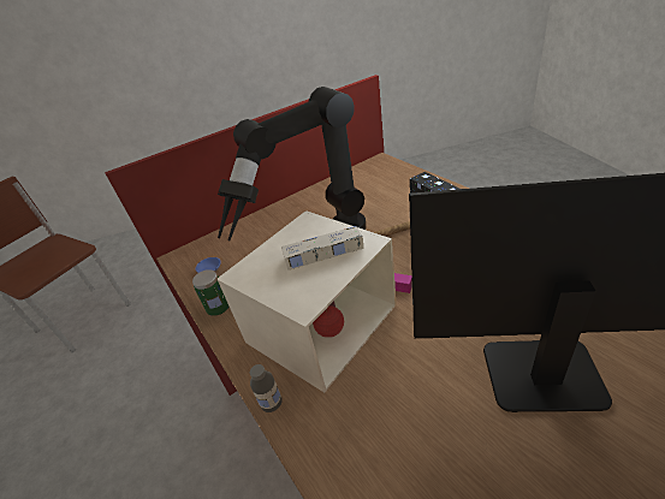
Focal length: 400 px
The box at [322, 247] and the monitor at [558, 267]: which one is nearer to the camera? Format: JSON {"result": "monitor"}
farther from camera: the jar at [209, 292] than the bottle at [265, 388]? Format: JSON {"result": true}
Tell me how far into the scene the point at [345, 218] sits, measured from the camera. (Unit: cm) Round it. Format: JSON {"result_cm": 130}
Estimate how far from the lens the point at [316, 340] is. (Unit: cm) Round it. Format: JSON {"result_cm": 100}
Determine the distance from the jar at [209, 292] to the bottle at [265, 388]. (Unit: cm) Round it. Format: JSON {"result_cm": 36}
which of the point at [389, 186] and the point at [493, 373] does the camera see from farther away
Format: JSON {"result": "point at [389, 186]"}
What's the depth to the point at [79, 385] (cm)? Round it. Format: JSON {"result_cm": 211}
